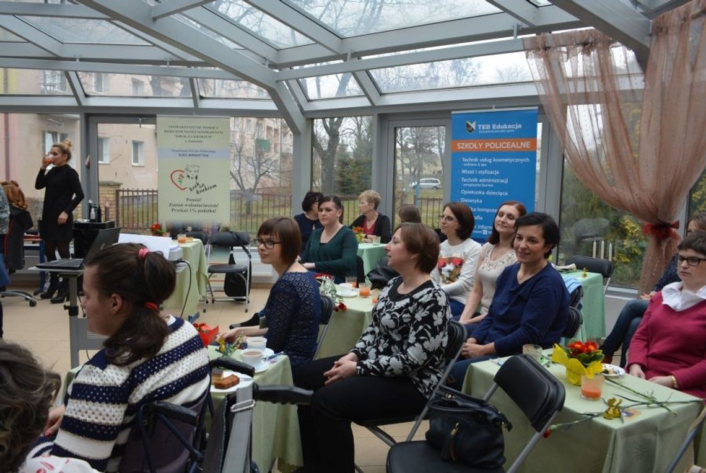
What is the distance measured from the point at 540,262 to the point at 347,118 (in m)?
4.75

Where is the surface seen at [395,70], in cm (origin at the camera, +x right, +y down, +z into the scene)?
(48, -187, 654)

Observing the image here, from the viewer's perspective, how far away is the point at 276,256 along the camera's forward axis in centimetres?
288

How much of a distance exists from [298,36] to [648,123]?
3613 mm

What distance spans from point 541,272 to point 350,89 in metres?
4.63

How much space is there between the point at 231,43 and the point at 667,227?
4.77m

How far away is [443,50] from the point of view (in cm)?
528

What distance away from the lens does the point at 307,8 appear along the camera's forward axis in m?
5.58

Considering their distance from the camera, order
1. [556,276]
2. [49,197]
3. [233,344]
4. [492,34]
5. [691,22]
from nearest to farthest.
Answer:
[233,344] < [556,276] < [691,22] < [492,34] < [49,197]

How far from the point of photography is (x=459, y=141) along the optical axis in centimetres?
594

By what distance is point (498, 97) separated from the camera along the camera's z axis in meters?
5.83

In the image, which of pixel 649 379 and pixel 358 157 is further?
pixel 358 157

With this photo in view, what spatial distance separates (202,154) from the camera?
23.3ft

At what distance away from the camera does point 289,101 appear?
7.16 metres

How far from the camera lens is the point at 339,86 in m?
7.08

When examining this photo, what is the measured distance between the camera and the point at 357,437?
11.1 ft

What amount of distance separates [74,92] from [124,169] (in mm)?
1119

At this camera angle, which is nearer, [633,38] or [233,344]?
[233,344]

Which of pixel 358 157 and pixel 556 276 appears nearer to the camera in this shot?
pixel 556 276

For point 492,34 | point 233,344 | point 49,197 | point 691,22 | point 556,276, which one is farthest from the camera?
point 49,197

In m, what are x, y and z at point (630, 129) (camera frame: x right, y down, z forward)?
(2.13, -0.83, 4.46)

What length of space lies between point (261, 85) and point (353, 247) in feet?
9.01

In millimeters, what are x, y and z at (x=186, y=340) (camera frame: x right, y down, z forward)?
(-491, 305, 1707)
